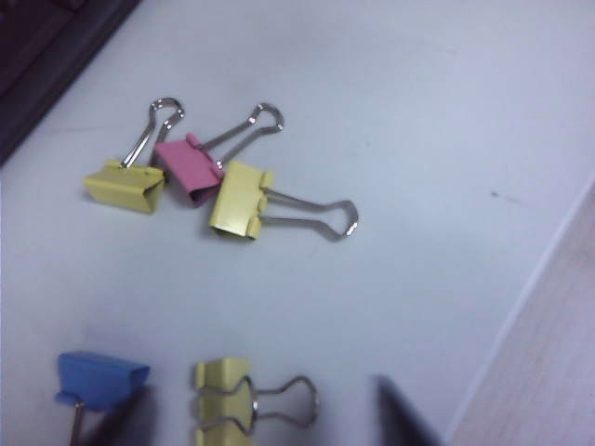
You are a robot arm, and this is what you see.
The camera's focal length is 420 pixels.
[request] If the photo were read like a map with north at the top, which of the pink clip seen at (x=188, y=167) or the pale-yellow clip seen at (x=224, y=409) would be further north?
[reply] the pink clip
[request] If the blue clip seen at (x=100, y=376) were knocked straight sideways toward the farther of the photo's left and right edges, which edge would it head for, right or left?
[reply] right
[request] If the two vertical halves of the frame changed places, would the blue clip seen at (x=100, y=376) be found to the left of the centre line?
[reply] no
